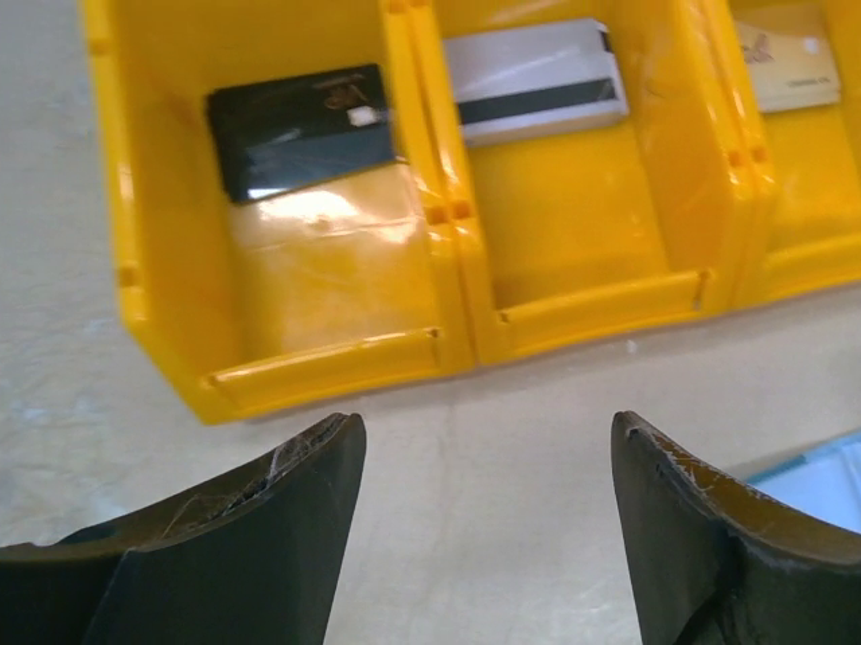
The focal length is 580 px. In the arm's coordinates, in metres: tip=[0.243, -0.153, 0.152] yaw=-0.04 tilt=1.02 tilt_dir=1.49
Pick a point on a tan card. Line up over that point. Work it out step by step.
Tan card: pixel (782, 30)
Spot straight below the gripper: (477, 430)
Offset right in the image ≈ 0.163 m
Offset up in the image ≈ 0.218 m
Image right, in the arm's axes = (cos(yaw), sin(yaw)) = (cos(-0.04), sin(-0.04)) = (0.999, -0.040)
Image up, in the arm's axes = (-sin(yaw), cos(yaw)) = (0.040, 0.999)
Move = offset right × image right + offset up × image up = 0.163 × (0.999, -0.040) + 0.218 × (0.040, 0.999) = (0.172, 0.211) m
New position = tip + move = (0.243, -0.153) + (0.172, 0.211) = (0.415, 0.058) m
Length of the move = √(0.172² + 0.211²) = 0.272 m
Lined up already (within 0.02 m)? 0.272 ≥ 0.02, so no
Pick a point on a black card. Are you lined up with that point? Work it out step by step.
Black card: pixel (303, 133)
Spot straight below the gripper: (477, 430)
Offset right in the image ≈ -0.091 m
Offset up in the image ≈ 0.146 m
Image right, in the arm's axes = (cos(yaw), sin(yaw)) = (cos(-0.04), sin(-0.04)) = (0.999, -0.040)
Image up, in the arm's axes = (-sin(yaw), cos(yaw)) = (0.040, 0.999)
Move = offset right × image right + offset up × image up = -0.091 × (0.999, -0.040) + 0.146 × (0.040, 0.999) = (-0.085, 0.149) m
New position = tip + move = (0.243, -0.153) + (-0.085, 0.149) = (0.158, -0.004) m
Length of the move = √((-0.085)² + 0.149²) = 0.172 m
Lined up (within 0.02 m)? 0.172 ≥ 0.02, so no
